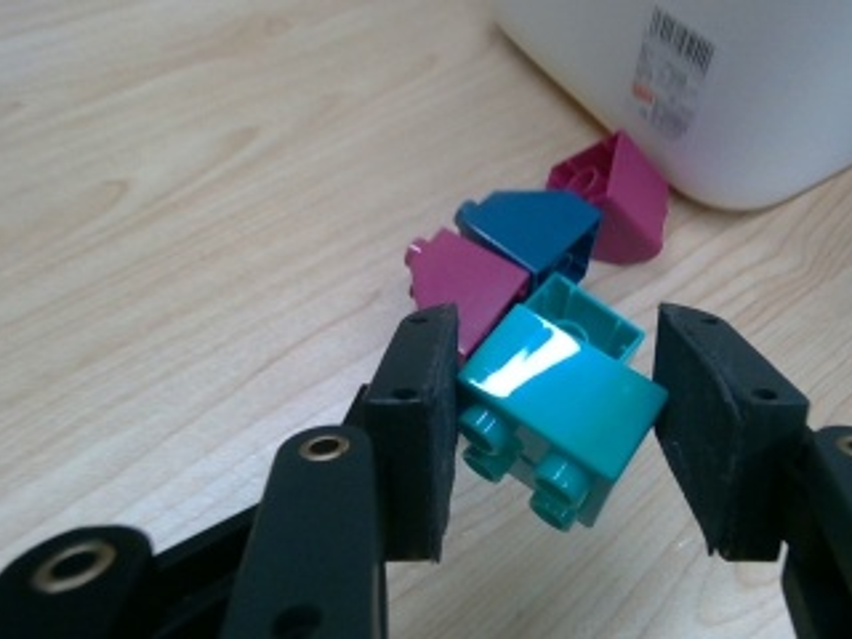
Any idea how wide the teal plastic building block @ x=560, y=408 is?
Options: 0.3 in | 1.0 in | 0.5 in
1.0 in
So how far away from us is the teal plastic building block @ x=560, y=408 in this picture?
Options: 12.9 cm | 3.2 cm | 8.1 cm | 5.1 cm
8.1 cm
